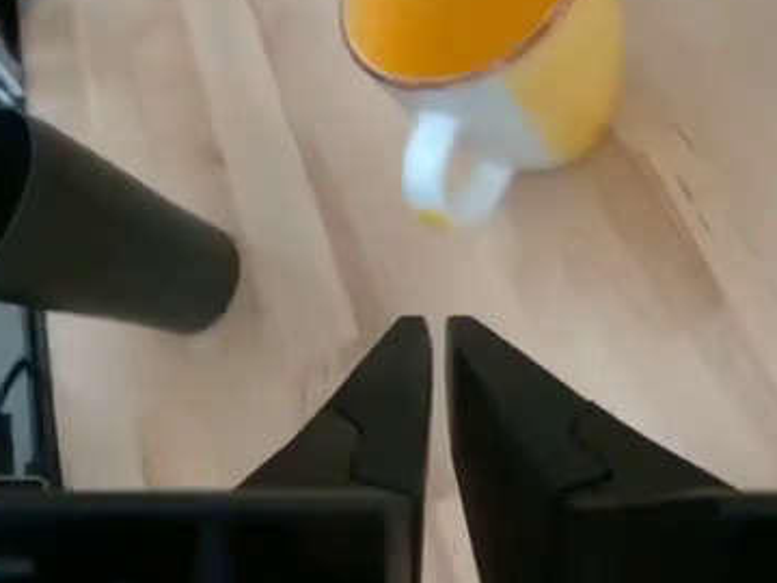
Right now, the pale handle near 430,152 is 0.130 metres from the gripper tips.
